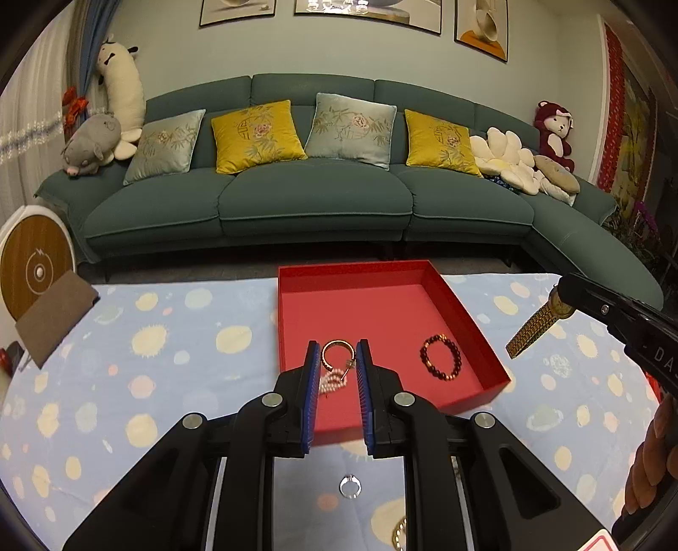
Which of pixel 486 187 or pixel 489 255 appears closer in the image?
pixel 486 187

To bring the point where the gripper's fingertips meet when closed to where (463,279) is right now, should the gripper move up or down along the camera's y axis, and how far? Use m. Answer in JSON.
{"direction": "up", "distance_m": 0.046}

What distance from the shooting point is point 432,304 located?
0.400m

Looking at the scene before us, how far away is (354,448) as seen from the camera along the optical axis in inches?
8.74

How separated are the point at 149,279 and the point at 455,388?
127.0 cm

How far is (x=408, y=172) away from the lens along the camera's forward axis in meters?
1.080

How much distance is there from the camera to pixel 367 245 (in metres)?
1.301

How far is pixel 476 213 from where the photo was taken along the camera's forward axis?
0.947m

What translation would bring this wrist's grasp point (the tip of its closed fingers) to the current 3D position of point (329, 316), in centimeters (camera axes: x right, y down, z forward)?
(-1.5, 1.0, 23.5)

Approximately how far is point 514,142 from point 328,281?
175.9cm

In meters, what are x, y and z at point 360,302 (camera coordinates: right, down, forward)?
(0.030, 0.026, 0.393)

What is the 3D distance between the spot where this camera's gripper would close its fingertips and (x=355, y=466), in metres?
0.158

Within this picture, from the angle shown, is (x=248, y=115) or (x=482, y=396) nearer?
(x=482, y=396)

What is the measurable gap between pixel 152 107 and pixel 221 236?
1168mm

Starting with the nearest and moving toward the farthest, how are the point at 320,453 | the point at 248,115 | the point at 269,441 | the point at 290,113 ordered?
the point at 269,441, the point at 320,453, the point at 248,115, the point at 290,113

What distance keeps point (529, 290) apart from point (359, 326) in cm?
38.1

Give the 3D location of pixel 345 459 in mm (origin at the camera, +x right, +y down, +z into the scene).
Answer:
(5, 168, 212)

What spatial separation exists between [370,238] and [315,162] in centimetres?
42.3

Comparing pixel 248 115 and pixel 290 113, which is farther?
pixel 290 113

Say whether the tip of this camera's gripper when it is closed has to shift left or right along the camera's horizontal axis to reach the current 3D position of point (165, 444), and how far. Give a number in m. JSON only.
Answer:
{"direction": "left", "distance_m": 0.050}

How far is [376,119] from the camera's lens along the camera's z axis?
1.100m

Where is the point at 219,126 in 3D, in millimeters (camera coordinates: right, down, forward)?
(-596, -777, 1022)

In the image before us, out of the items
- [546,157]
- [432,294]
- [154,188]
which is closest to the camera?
[432,294]

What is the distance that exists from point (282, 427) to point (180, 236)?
0.973 m

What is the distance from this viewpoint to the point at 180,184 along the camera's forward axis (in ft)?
2.849

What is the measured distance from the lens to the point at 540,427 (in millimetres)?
221

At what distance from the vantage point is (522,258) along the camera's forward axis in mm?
1339
